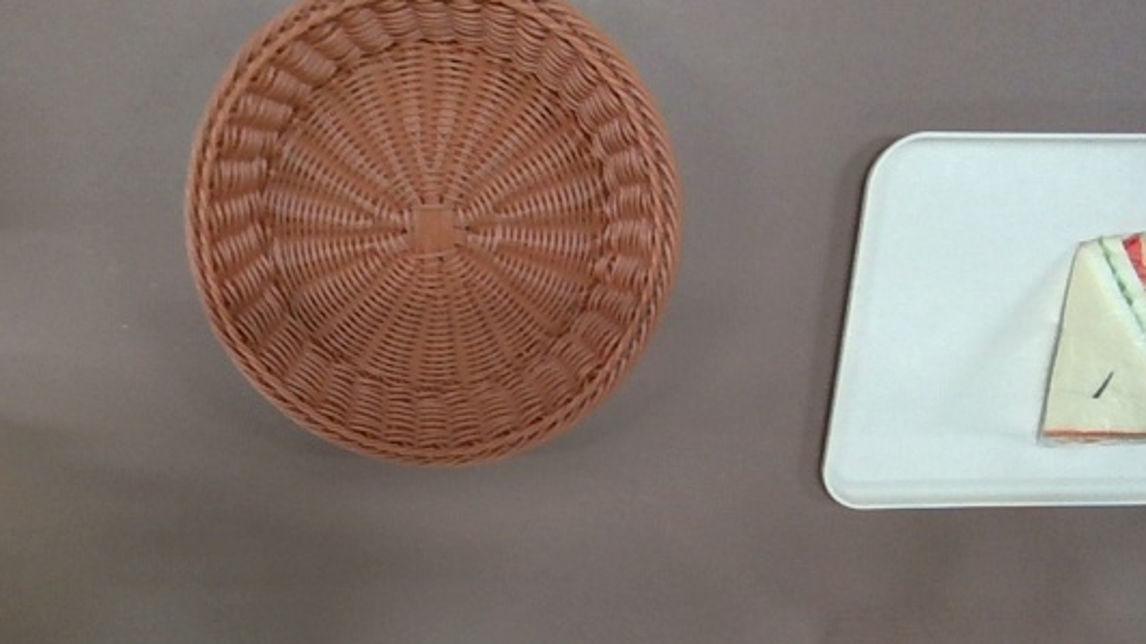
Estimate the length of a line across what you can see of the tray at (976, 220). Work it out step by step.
Physical span: about 27.1 cm
Edge pixels: (996, 134), (996, 505)
Span in pixels = 505 - 134 = 371 px
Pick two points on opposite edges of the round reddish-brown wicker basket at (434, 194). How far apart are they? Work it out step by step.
Physical span: about 28.9 cm
Edge pixels: (188, 214), (679, 214)
Span in pixels = 679 - 188 = 491 px
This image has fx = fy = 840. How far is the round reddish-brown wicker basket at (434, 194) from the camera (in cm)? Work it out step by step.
Depth = focal length * physical span / span in pixels = 840 * 28.9 / 491 = 49.4 cm
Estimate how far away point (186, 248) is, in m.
0.549
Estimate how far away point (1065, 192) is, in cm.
55.3
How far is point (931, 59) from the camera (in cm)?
52.3
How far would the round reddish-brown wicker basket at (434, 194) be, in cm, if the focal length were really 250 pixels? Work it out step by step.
Depth = focal length * physical span / span in pixels = 250 * 28.9 / 491 = 14.7 cm
